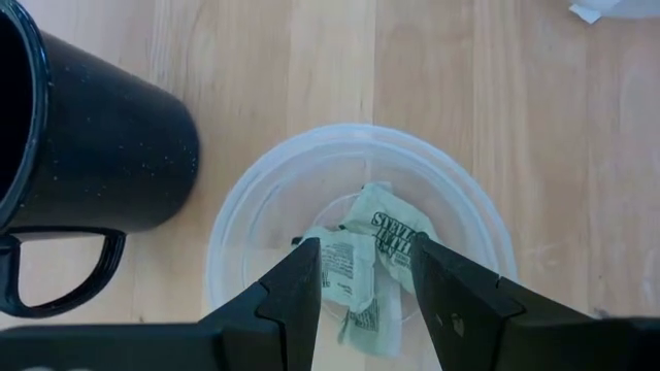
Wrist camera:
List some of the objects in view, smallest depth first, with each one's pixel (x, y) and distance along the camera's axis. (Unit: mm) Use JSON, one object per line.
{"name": "black mug", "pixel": [87, 144], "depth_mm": 124}
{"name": "white tea packet", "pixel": [376, 331], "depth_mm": 144}
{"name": "clear plastic bowl", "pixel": [312, 177], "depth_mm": 150}
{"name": "white tea packet", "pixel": [348, 260], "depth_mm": 150}
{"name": "white tea packet", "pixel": [376, 212], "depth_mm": 156}

